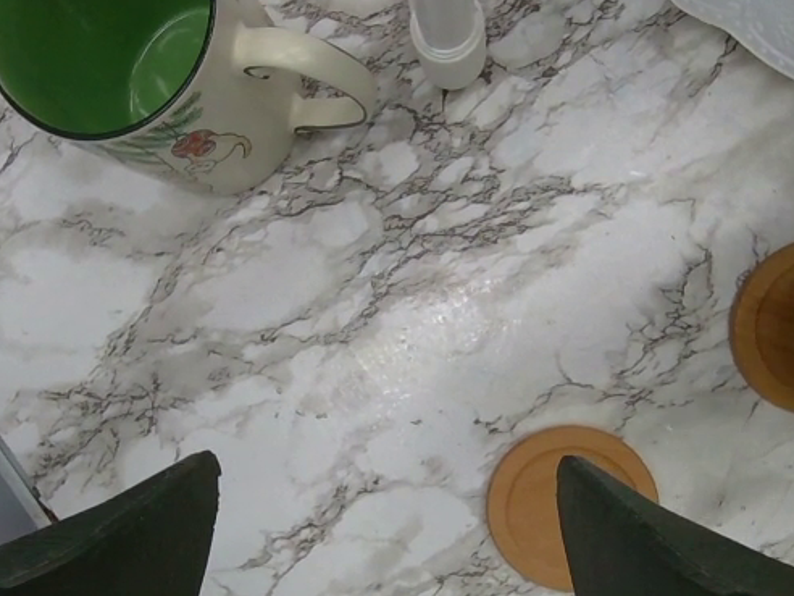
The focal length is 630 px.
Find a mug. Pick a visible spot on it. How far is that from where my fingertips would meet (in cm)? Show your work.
Where the fingertips would meet: pixel (386, 471), depth: about 14.9 cm
Mug: pixel (192, 120), depth: about 25.6 cm
Ahead = object depth - fingertip depth = 25.6 - 14.9 = 10.7 cm
Right of the fingertips: about -8.4 cm
Down from the fingertips: about -12.9 cm
Distance = sqrt(ahead^2 + right^2 + down^2) = sqrt(10.7^2 + (-8.4)^2 + (-12.9)^2) = 18.7 cm
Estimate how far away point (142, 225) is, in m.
0.36
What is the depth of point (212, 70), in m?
0.24
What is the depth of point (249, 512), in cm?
36.9
